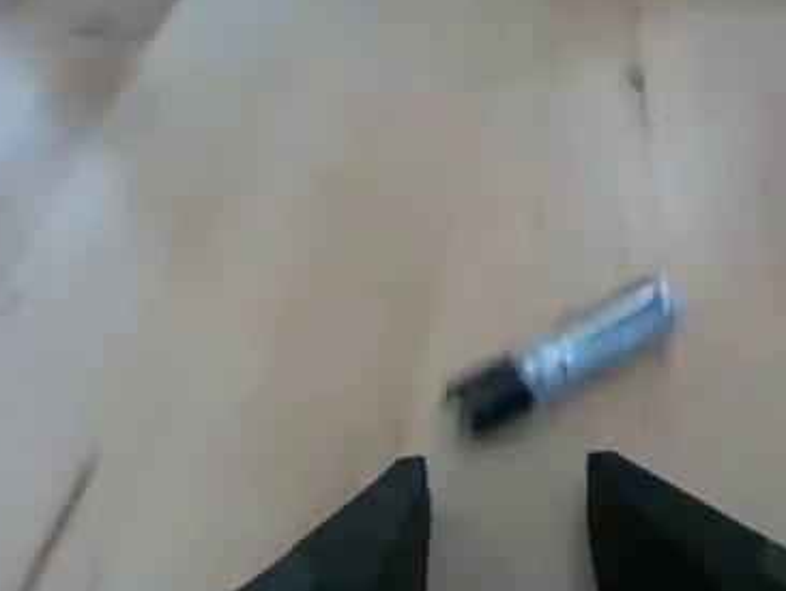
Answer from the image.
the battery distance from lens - 12 centimeters
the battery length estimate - 4 centimeters
